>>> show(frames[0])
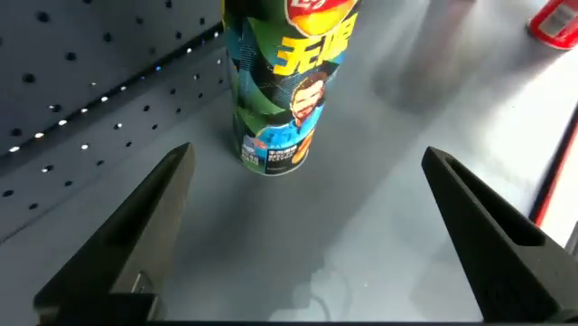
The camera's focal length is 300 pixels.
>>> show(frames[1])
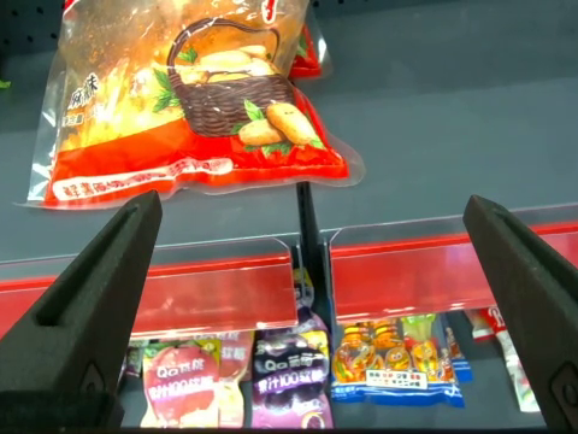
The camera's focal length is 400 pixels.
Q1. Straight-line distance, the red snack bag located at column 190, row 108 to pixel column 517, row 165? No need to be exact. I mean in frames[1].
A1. 8 inches

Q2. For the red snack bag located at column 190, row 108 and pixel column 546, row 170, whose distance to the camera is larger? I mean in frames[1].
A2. the red snack bag located at column 190, row 108

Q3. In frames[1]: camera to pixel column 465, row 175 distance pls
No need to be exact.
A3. 9 inches

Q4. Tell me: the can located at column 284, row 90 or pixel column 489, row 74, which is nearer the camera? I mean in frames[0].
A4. the can located at column 284, row 90

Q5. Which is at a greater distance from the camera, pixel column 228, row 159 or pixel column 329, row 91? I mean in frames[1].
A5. pixel column 329, row 91

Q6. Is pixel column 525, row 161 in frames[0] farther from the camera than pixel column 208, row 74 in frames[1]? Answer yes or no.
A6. yes

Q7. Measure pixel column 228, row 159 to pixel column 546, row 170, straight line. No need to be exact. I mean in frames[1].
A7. 7 inches

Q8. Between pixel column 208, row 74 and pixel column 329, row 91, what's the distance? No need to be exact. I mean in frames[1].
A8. 4 inches

